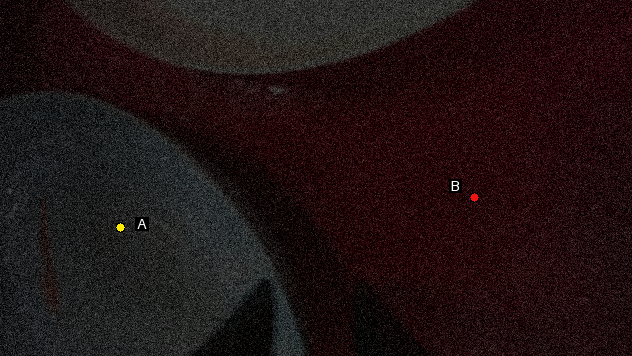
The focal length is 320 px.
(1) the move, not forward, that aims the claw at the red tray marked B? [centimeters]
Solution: right: 4.5 cm / up: 2.9 cm
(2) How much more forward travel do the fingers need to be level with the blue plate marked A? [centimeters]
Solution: around 3.2 cm
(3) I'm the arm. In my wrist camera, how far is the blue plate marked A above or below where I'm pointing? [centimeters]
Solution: up: 0.2 cm
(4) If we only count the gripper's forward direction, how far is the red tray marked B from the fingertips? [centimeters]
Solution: around 0.7 cm
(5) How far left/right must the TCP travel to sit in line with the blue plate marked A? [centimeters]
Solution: left: 7.5 cm
